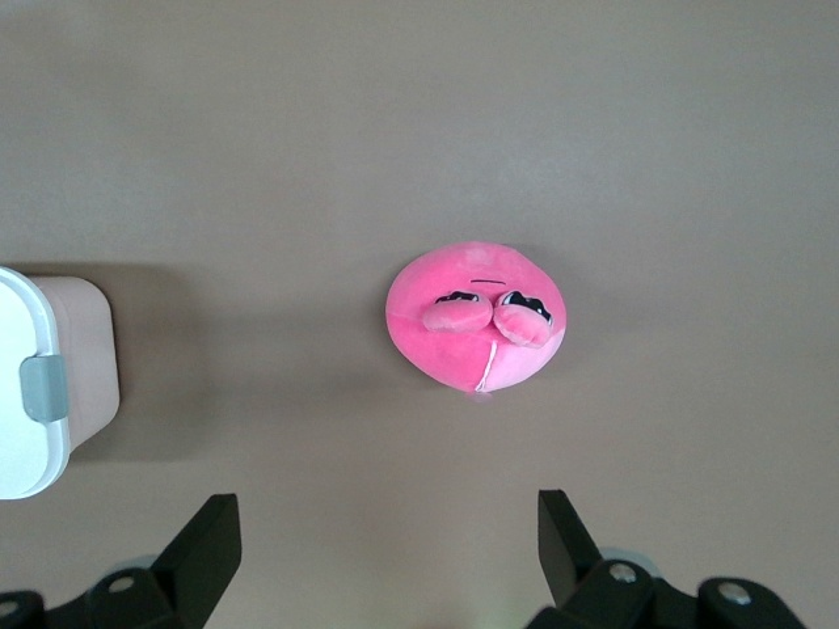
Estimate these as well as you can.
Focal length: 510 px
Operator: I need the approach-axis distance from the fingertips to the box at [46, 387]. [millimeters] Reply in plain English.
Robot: The remaining forward travel before the fingers are even with the box at [46, 387] is 252 mm.
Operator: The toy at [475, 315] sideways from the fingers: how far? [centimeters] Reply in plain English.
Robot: The off-center distance of the toy at [475, 315] from the gripper centerline is 5.9 cm to the right.
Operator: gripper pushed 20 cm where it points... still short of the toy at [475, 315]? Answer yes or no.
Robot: Yes.
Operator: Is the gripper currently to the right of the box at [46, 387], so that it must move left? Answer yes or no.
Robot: Yes.
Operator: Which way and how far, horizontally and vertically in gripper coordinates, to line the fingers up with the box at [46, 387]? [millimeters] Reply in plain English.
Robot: To center the box at [46, 387] on the tool axis, the gripper moves 297 mm to the left and 28 mm down.
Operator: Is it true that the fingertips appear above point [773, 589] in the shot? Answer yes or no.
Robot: Yes.
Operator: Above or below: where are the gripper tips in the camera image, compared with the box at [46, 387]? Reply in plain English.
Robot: The gripper tips appear below the box at [46, 387] in the camera image.
